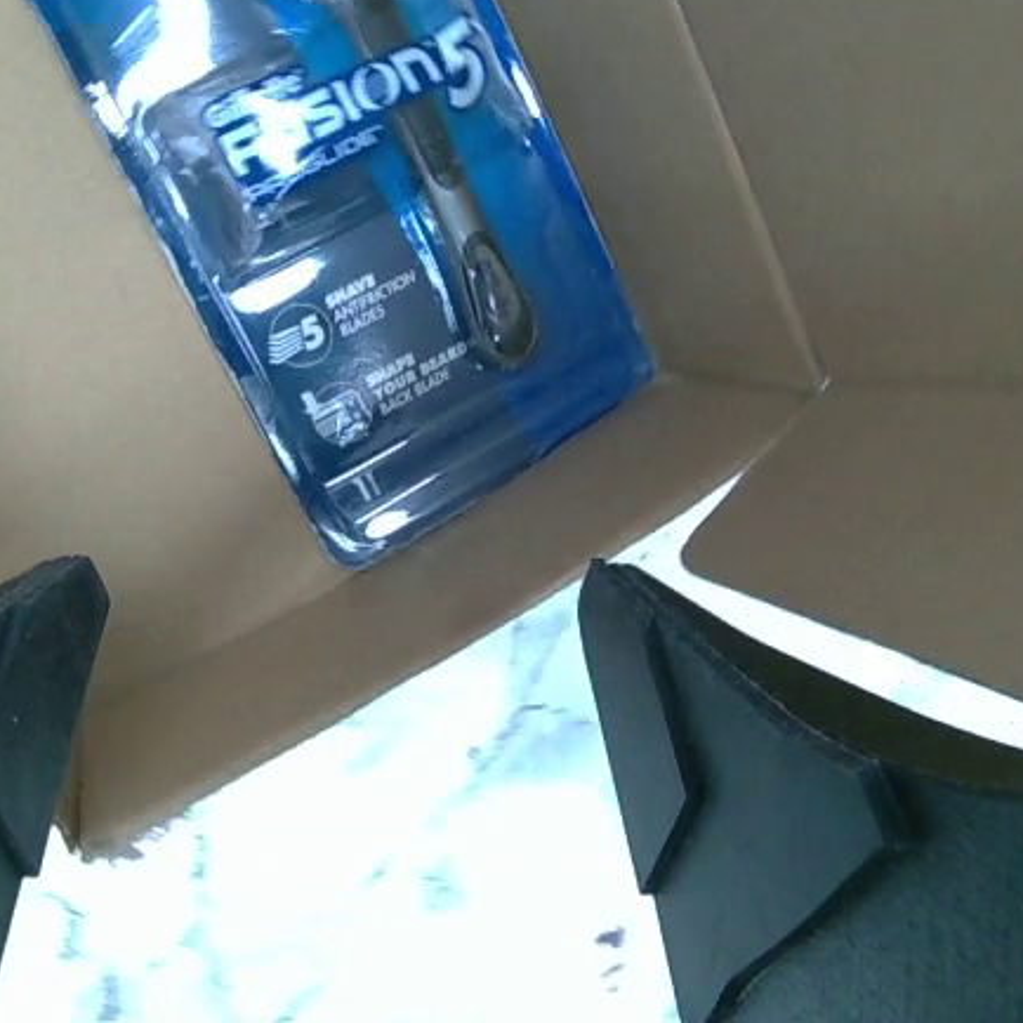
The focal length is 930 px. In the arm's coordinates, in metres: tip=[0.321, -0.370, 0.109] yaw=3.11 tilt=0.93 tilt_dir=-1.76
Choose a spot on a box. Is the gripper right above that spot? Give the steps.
Box: pixel (835, 104)
Going straight down, the gripper lands at: (277, 556)
Error right in the image ≈ 0.088 m
Error up in the image ≈ 0.085 m
Image right, in the arm's axes = (cos(yaw), sin(yaw)) = (cos(3.11), sin(3.11)) = (-1.000, 0.032)
Image up, in the arm's axes = (-sin(yaw), cos(yaw)) = (-0.032, -1.000)
Move = error right × image right + error up × image up = 0.088 × (-1.000, 0.032) + 0.085 × (-0.032, -1.000) = (-0.091, -0.082) m
New position = tip + move = (0.321, -0.370) + (-0.091, -0.082) = (0.230, -0.452) m
Length of the move = √((-0.091)² + (-0.082)²) = 0.122 m
Lined up (within 0.02 m)? 0.122 ≥ 0.02, so no
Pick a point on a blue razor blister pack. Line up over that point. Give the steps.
Blue razor blister pack: pixel (295, 62)
Going straight down, the gripper lands at: (277, 556)
Error right in the image ≈ 0.002 m
Error up in the image ≈ 0.122 m
Image right, in the arm's axes = (cos(yaw), sin(yaw)) = (cos(3.11), sin(3.11)) = (-1.000, 0.032)
Image up, in the arm's axes = (-sin(yaw), cos(yaw)) = (-0.032, -1.000)
Move = error right × image right + error up × image up = 0.002 × (-1.000, 0.032) + 0.122 × (-0.032, -1.000) = (-0.006, -0.122) m
New position = tip + move = (0.321, -0.370) + (-0.006, -0.122) = (0.315, -0.492) m
Length of the move = √((-0.006)² + (-0.122)²) = 0.122 m
Lined up to begin with (within 0.02 m)? 0.122 ≥ 0.02, so no
